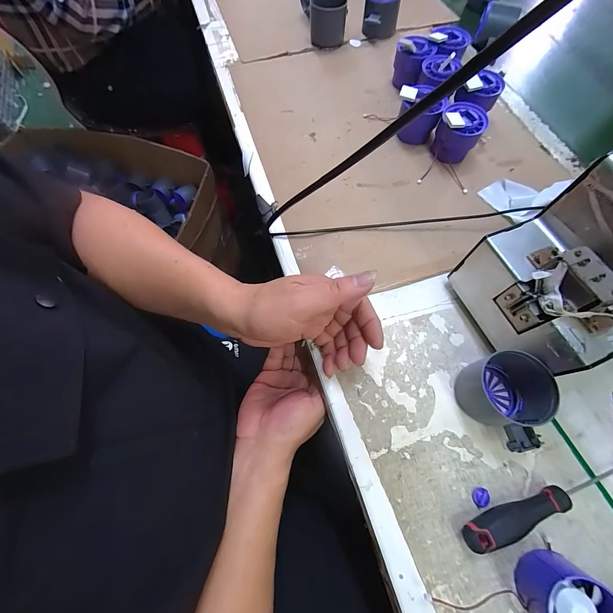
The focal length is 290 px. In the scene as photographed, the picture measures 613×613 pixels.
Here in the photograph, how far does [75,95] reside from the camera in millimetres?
703

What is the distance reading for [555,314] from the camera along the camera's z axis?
222 mm

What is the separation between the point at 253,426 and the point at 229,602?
124mm

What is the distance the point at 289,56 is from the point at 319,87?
0.322 feet

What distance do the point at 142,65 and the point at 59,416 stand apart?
0.840 meters

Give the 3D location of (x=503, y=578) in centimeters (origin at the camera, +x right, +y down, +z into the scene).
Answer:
(15.5, 21.3, 22.7)

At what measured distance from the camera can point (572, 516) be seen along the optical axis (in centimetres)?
24.1

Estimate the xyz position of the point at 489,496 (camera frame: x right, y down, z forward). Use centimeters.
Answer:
(15.4, 16.0, 24.3)

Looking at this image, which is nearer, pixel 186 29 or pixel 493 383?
pixel 493 383

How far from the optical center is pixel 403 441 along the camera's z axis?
0.262m

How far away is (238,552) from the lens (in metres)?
0.231

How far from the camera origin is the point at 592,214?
222mm

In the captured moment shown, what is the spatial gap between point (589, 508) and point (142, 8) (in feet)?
3.293

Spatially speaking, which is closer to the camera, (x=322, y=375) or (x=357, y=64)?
(x=322, y=375)

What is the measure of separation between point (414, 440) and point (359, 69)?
1.839ft

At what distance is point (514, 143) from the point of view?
41.0cm

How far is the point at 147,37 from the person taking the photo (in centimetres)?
62.8

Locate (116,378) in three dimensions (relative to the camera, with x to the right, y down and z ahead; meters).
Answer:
(-0.151, 0.057, 0.230)

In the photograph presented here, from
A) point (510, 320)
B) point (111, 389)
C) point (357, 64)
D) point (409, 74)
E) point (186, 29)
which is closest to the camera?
point (111, 389)

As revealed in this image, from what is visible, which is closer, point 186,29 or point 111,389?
point 111,389

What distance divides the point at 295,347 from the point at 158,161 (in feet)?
2.517

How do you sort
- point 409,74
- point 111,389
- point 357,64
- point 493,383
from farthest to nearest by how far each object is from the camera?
point 357,64 → point 409,74 → point 493,383 → point 111,389

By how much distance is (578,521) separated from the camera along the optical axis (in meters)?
0.239
